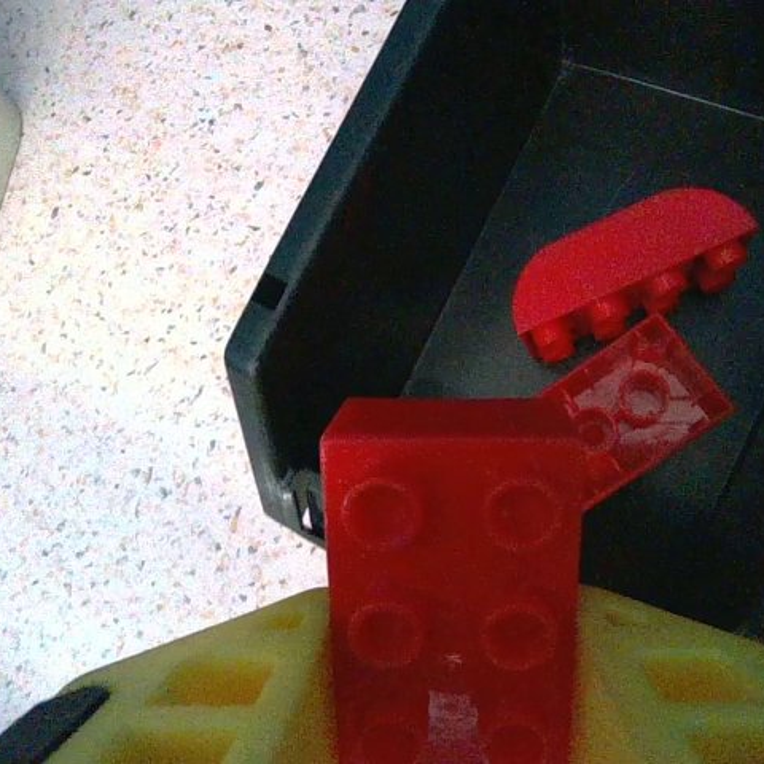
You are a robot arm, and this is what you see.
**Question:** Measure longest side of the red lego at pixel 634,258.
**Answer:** 6.1 cm

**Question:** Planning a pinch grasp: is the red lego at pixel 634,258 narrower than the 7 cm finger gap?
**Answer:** Yes

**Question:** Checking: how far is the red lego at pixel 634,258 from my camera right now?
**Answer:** 15.4 cm

